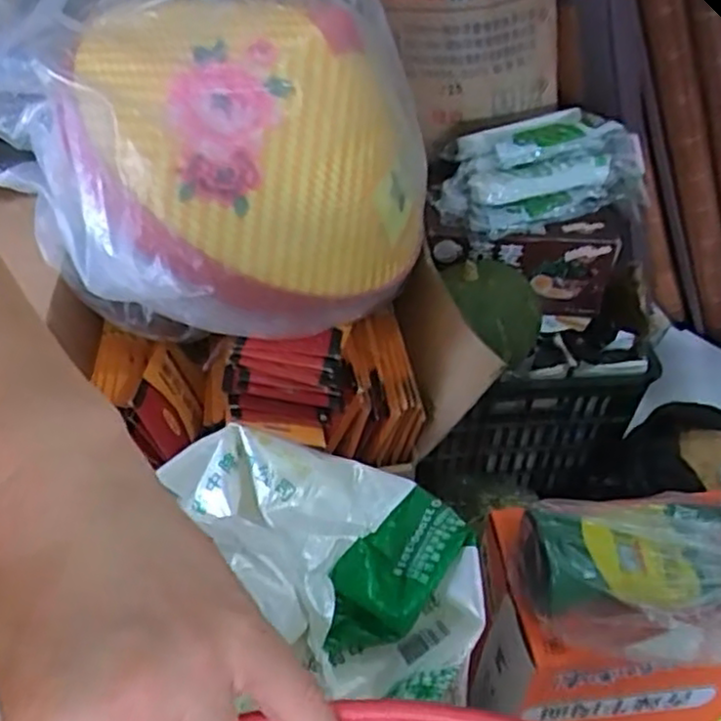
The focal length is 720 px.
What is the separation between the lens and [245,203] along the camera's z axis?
666 mm

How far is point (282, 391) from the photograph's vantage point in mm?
742

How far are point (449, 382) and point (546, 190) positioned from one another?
0.33m

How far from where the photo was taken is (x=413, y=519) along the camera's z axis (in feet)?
1.92

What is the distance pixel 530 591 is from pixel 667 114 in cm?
84.6

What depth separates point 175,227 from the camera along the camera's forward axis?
64.5cm

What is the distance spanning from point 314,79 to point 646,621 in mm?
550

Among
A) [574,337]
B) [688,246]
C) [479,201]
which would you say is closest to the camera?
[479,201]

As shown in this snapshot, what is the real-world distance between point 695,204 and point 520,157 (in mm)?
495

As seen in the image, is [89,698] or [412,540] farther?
[412,540]

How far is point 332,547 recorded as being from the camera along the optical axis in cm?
53.5

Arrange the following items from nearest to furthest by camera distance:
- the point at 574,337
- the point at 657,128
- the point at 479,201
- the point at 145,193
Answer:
1. the point at 145,193
2. the point at 479,201
3. the point at 574,337
4. the point at 657,128

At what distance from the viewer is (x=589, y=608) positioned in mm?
586

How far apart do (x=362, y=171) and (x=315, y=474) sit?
1.031 ft

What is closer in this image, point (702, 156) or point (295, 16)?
point (295, 16)

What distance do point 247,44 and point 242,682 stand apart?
0.61m

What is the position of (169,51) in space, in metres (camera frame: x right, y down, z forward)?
(-0.178, -0.288, 0.670)

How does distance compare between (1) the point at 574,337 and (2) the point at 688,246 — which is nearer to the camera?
(1) the point at 574,337

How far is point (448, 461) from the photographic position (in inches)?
40.75

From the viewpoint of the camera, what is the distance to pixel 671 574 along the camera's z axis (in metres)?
0.59

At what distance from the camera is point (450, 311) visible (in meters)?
0.80

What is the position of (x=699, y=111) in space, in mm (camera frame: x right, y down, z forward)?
(528, -387, 1118)

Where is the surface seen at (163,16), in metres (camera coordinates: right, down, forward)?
(-0.188, -0.328, 0.685)
